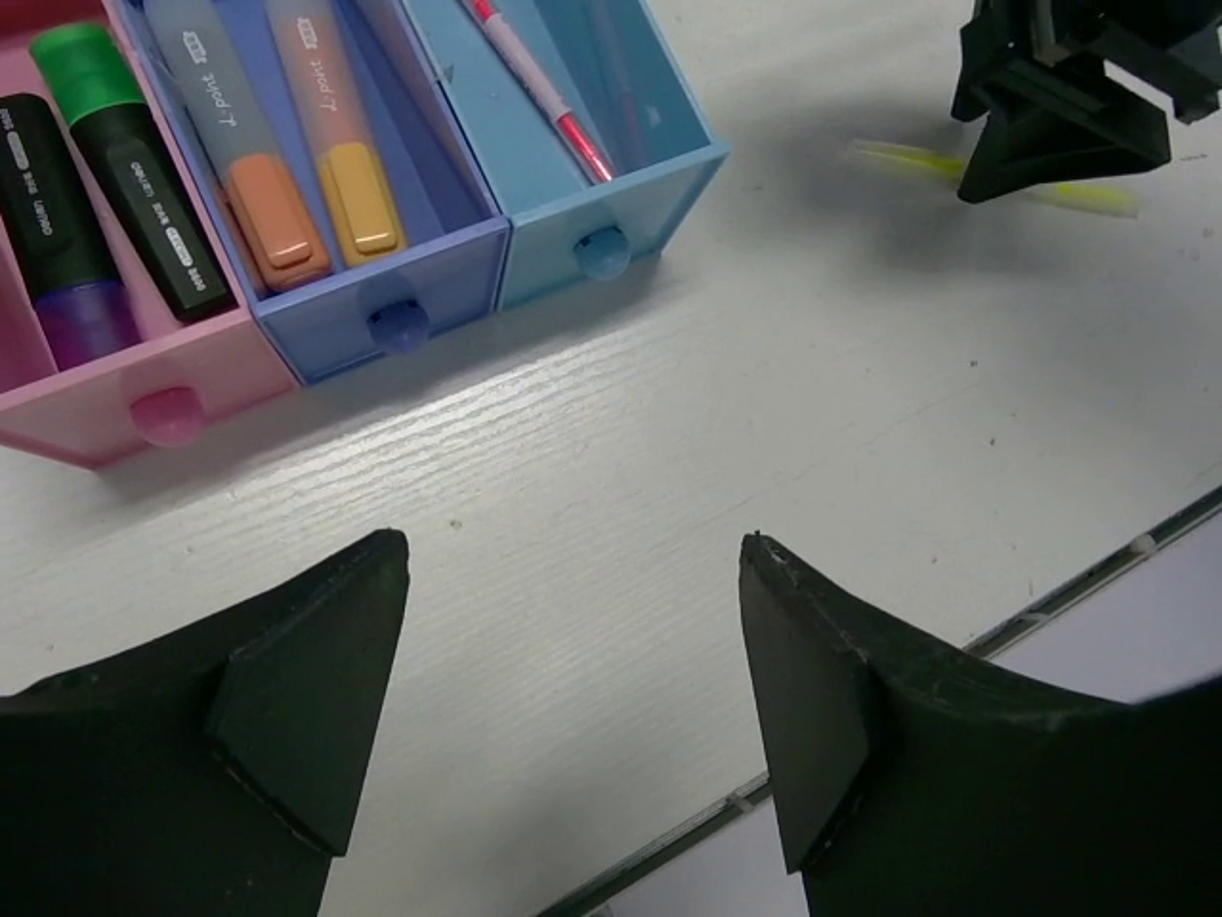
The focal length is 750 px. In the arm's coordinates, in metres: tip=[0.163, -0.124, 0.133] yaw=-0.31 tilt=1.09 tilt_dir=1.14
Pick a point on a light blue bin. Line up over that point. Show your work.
Light blue bin: at (611, 239)
Where the gripper would land: (503, 577)
Gap right in the picture: about 0.028 m
Gap up in the picture: about 0.111 m
Picture right, in the arm's axes = (cos(yaw), sin(yaw)) = (cos(-0.31), sin(-0.31)) = (0.952, -0.305)
Picture up, in the arm's axes = (-sin(yaw), cos(yaw)) = (0.305, 0.952)
Move = gap right * picture right + gap up * picture up = 0.028 * (0.952, -0.305) + 0.111 * (0.305, 0.952) = (0.061, 0.097) m
New position = tip + move = (0.163, -0.124) + (0.061, 0.097) = (0.224, -0.027) m
Distance to move = sqrt(0.061^2 + 0.097^2) = 0.115 m
Lined up before the move (within 0.02 m)? 0.115 >= 0.02, so no
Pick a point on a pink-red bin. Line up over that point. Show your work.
Pink-red bin: at (115, 411)
Where the gripper would land: (503, 577)
Gap right in the picture: about -0.117 m
Gap up in the picture: about 0.043 m
Picture right, in the arm's axes = (cos(yaw), sin(yaw)) = (cos(-0.31), sin(-0.31)) = (0.952, -0.305)
Picture up, in the arm's axes = (-sin(yaw), cos(yaw)) = (0.305, 0.952)
Move = gap right * picture right + gap up * picture up = -0.117 * (0.952, -0.305) + 0.043 * (0.305, 0.952) = (-0.098, 0.077) m
New position = tip + move = (0.163, -0.124) + (-0.098, 0.077) = (0.065, -0.047) m
Distance to move = sqrt((-0.098)^2 + 0.077^2) = 0.125 m
Lined up before the move (within 0.02 m)? 0.125 >= 0.02, so no
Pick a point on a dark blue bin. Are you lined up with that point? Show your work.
Dark blue bin: at (411, 316)
Where the gripper would land: (503, 577)
Gap right in the picture: about -0.036 m
Gap up in the picture: about 0.079 m
Picture right, in the arm's axes = (cos(yaw), sin(yaw)) = (cos(-0.31), sin(-0.31)) = (0.952, -0.305)
Picture up, in the arm's axes = (-sin(yaw), cos(yaw)) = (0.305, 0.952)
Move = gap right * picture right + gap up * picture up = -0.036 * (0.952, -0.305) + 0.079 * (0.305, 0.952) = (-0.010, 0.086) m
New position = tip + move = (0.163, -0.124) + (-0.010, 0.086) = (0.153, -0.038) m
Distance to move = sqrt((-0.010)^2 + 0.086^2) = 0.087 m
Lined up (within 0.02 m)? 0.087 >= 0.02, so no
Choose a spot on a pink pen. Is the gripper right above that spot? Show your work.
Pink pen: at (545, 106)
Where the gripper would land: (503, 577)
Gap right in the picture: about 0.009 m
Gap up in the picture: about 0.184 m
Picture right, in the arm's axes = (cos(yaw), sin(yaw)) = (cos(-0.31), sin(-0.31)) = (0.952, -0.305)
Picture up, in the arm's axes = (-sin(yaw), cos(yaw)) = (0.305, 0.952)
Move = gap right * picture right + gap up * picture up = 0.009 * (0.952, -0.305) + 0.184 * (0.305, 0.952) = (0.065, 0.172) m
New position = tip + move = (0.163, -0.124) + (0.065, 0.172) = (0.228, 0.048) m
Distance to move = sqrt(0.065^2 + 0.172^2) = 0.184 m
Lined up (within 0.02 m)? 0.184 >= 0.02, so no
